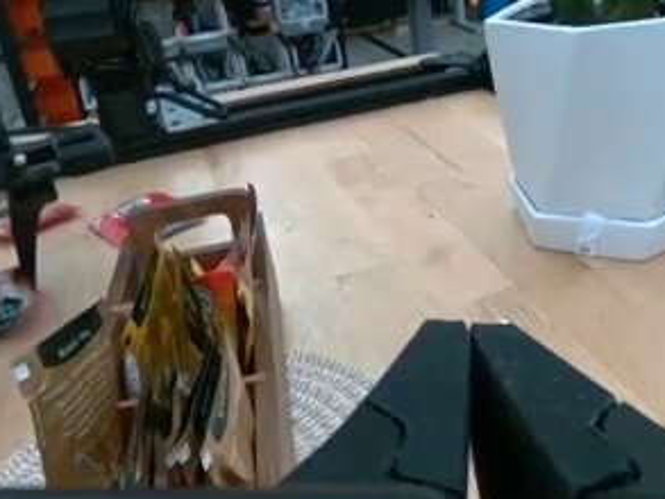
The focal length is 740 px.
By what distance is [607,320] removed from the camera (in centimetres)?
38.2

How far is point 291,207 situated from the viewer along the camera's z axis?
1.877ft

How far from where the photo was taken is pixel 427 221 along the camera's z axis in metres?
0.516

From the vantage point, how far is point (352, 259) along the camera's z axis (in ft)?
1.587

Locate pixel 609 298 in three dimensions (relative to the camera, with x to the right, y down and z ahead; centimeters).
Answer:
(15.5, 2.7, 40.1)

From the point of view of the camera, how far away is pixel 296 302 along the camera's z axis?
44.5 cm

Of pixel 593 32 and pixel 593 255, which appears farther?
pixel 593 255

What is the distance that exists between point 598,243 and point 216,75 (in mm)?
1991

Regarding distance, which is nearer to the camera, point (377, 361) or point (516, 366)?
point (516, 366)

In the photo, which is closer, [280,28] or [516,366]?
[516,366]

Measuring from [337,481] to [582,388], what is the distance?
3.1 centimetres

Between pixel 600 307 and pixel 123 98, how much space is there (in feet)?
1.585

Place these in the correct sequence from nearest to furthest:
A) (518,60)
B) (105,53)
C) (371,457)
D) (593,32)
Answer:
(371,457) → (593,32) → (518,60) → (105,53)

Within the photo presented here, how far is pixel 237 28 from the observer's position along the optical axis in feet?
7.478

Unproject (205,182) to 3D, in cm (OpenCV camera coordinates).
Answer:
(-10.7, -5.8, 64.1)

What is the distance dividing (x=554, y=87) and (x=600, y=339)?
140 mm

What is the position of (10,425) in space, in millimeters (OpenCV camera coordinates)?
(-159, 87, 382)

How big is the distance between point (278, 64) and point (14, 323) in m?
1.903

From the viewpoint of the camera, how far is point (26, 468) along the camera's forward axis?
350mm

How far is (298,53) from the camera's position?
2.275 meters

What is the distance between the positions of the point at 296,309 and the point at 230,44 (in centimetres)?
193.6

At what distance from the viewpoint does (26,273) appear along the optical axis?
0.503m

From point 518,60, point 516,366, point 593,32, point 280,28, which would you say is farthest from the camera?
point 280,28
